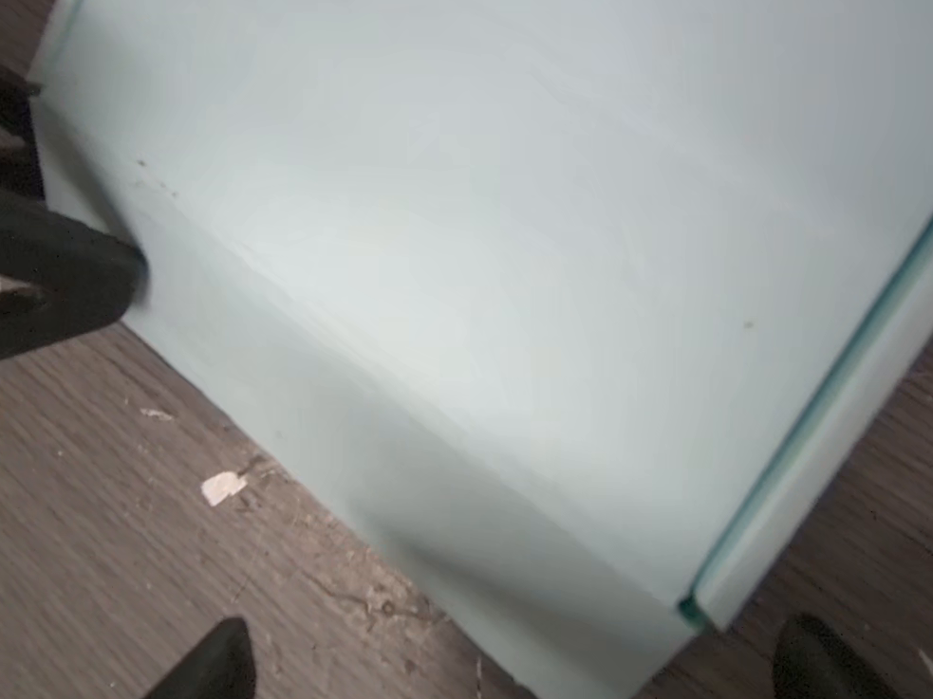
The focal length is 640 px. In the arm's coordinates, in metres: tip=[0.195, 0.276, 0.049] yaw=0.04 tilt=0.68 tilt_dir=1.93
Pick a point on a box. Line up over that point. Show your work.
Box: at (587, 152)
Spot straight below the gripper: (559, 580)
Offset right in the picture ≈ 0.013 m
Offset up in the picture ≈ 0.069 m
Picture right, in the arm's axes = (cos(yaw), sin(yaw)) = (cos(0.04), sin(0.04)) = (0.999, 0.040)
Picture up, in the arm's axes = (-sin(yaw), cos(yaw)) = (-0.040, 0.999)
Move = offset right · picture right + offset up · picture up = 0.013 · (0.999, 0.040) + 0.069 · (-0.040, 0.999) = (0.010, 0.069) m
New position = tip + move = (0.195, 0.276) + (0.010, 0.069) = (0.205, 0.345) m
Distance to move = √(0.010² + 0.069²) = 0.070 m
Lined up to begin with (within 0.02 m)? 0.070 ≥ 0.02, so no
